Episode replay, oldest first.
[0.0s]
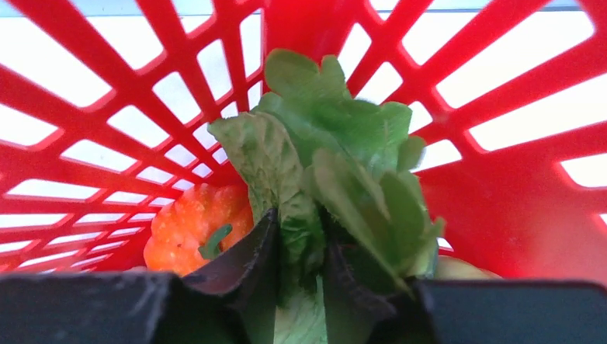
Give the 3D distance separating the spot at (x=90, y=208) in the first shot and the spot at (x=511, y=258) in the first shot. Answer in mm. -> 168 millimeters.
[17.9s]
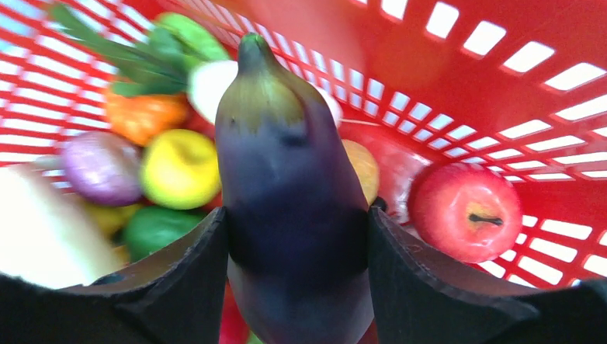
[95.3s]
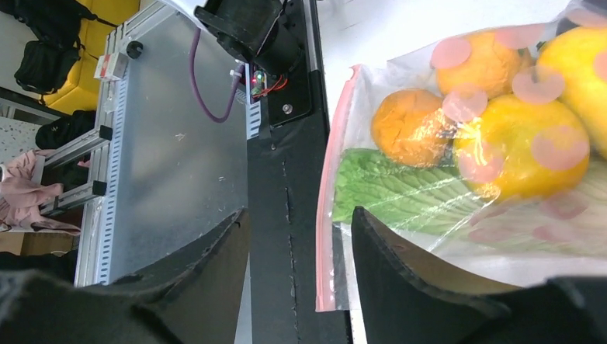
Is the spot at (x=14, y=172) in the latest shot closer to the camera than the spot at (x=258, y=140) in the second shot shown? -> No.
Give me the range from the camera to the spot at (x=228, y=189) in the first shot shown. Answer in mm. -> 201 millimeters.
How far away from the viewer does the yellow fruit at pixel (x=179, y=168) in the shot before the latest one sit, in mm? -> 281 millimeters.
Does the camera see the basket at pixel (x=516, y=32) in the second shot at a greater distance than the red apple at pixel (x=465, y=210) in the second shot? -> No.
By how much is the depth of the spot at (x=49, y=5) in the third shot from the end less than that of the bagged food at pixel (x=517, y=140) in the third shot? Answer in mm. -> 123 millimeters.
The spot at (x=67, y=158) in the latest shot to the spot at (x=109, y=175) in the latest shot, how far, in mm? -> 200 millimeters.
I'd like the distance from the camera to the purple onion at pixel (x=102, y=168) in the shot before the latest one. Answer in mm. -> 274 millimeters.
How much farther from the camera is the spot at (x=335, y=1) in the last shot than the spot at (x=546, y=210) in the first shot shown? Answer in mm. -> 363 millimeters.
